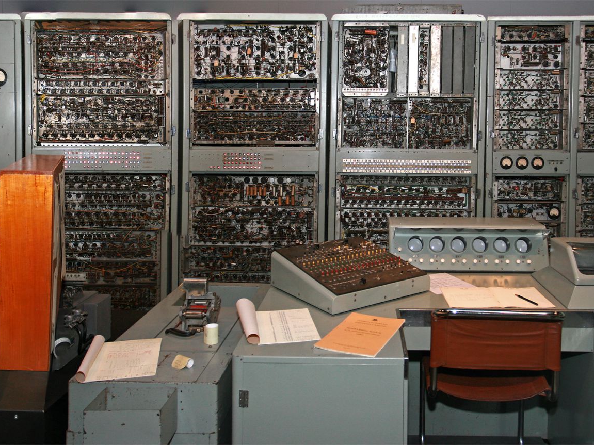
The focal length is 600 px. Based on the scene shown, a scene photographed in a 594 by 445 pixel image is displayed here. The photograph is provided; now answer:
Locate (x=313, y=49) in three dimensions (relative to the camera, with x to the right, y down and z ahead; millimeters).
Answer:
(118, -1235, 4276)

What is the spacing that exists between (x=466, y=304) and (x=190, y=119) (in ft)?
8.82

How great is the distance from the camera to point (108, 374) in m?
1.81

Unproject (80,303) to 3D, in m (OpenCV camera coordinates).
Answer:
(-0.79, 0.30, 2.20)

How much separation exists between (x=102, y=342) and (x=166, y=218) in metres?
2.43

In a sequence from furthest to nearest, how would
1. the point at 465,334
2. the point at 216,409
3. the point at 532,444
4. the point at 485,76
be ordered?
the point at 485,76 → the point at 532,444 → the point at 465,334 → the point at 216,409

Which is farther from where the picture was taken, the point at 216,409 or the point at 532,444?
the point at 532,444

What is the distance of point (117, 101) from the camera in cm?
441

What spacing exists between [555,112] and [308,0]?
281cm

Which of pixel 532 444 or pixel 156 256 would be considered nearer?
pixel 532 444

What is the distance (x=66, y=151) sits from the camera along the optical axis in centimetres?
436

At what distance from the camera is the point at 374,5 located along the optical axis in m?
4.45

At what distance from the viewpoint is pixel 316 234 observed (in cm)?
438

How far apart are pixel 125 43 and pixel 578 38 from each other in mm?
3238

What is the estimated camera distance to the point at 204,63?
4.35 m

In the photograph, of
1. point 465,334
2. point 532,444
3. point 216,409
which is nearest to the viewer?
point 216,409

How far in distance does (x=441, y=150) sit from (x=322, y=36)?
1169 mm

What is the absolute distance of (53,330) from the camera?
190 cm

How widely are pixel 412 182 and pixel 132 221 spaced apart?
6.82 feet

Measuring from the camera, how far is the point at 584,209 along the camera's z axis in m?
4.36

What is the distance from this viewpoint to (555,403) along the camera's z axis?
2.78 m

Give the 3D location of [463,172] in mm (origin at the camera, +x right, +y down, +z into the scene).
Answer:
(1191, -355, 4273)

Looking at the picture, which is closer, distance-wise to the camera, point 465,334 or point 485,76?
point 465,334
